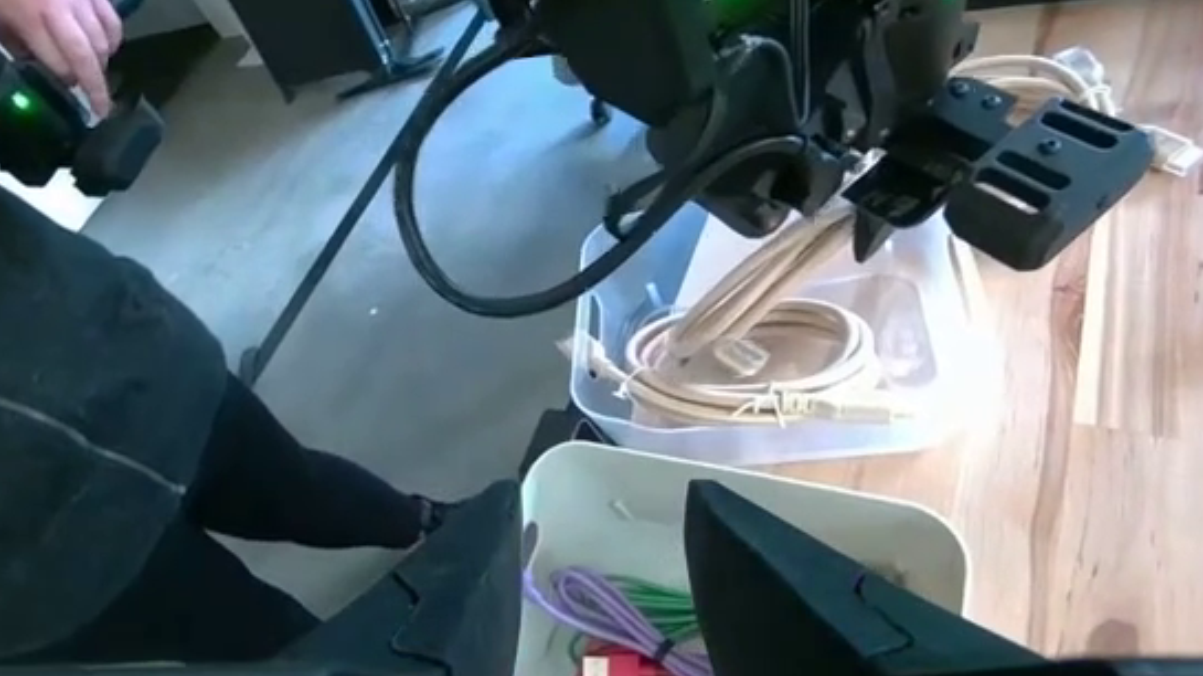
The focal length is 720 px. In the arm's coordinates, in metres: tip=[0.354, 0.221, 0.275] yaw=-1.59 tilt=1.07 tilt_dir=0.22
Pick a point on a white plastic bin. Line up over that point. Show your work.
White plastic bin: at (892, 535)
Where the gripper would land: below the picture
Gap right in the picture ≈ 0.052 m
Gap up in the picture ≈ 0.082 m
Picture right, in the arm's axes = (cos(yaw), sin(yaw)) = (cos(-1.59), sin(-1.59)) = (-0.019, -1.000)
Picture up, in the arm's axes = (-sin(yaw), cos(yaw)) = (1.000, -0.019)
Move = gap right * picture right + gap up * picture up = 0.052 * (-0.019, -1.000) + 0.082 * (1.000, -0.019) = (0.081, -0.054) m
New position = tip + move = (0.354, 0.221) + (0.081, -0.054) = (0.435, 0.167) m
Length of the move = sqrt(0.081^2 + (-0.054)^2) = 0.097 m
Already lined up (within 0.02 m)? 0.097 >= 0.02, so no
